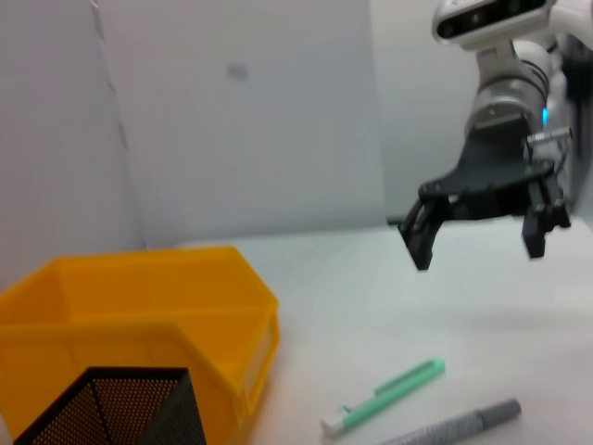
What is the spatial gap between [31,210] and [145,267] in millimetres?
198

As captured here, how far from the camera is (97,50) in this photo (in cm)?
83.2

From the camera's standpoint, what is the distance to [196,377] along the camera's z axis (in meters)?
0.392

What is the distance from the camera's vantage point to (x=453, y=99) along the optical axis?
2168mm

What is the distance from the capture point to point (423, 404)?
438 mm

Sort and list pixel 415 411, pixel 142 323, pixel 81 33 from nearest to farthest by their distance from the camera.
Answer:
pixel 142 323 < pixel 415 411 < pixel 81 33

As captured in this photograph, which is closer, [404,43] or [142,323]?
[142,323]

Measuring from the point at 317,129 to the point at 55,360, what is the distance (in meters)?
0.535

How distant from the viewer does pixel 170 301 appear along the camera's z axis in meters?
0.524

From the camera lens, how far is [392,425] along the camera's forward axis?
1.383ft

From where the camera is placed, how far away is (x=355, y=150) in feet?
2.782

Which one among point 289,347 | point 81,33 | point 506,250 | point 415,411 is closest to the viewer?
point 415,411

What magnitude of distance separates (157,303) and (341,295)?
0.206m

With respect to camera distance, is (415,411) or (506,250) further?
(506,250)

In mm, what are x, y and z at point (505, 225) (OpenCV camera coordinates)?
(281, 1, 742)

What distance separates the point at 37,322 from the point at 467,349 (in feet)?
1.244

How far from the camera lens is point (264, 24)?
2.620 ft

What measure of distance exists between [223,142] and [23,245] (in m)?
0.349

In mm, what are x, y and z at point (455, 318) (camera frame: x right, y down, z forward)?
(159, 90, 547)

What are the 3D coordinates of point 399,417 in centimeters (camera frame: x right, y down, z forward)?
(8.3, 14.6, 42.9)

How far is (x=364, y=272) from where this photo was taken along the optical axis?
0.673 m

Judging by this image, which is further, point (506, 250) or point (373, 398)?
point (506, 250)

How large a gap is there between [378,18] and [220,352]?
1850 mm
